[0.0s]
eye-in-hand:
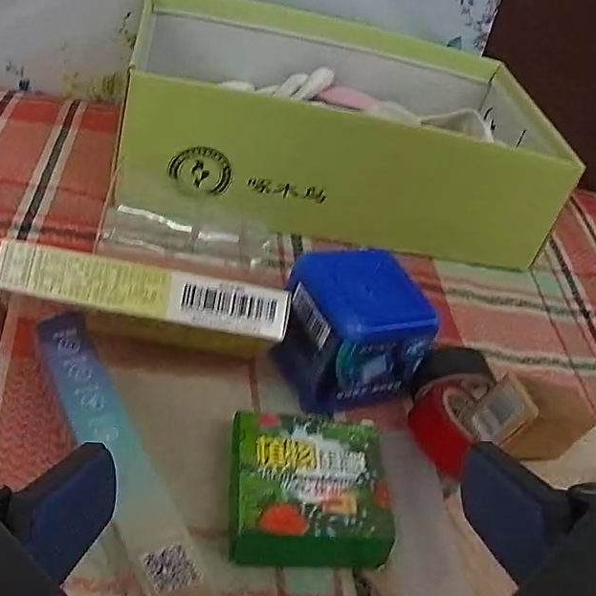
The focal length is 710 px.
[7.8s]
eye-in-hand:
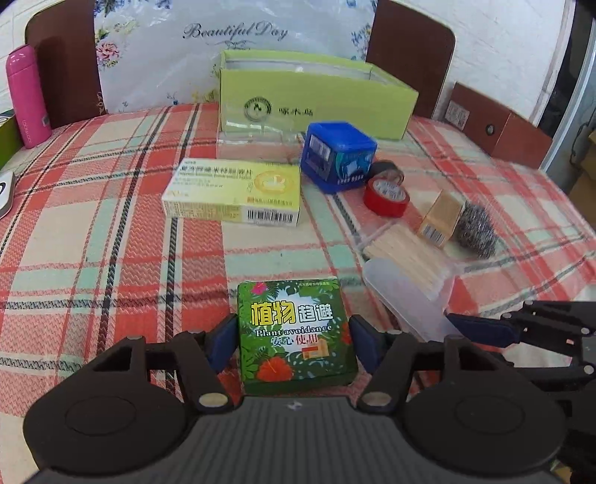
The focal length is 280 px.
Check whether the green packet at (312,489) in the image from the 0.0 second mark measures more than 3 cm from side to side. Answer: Yes
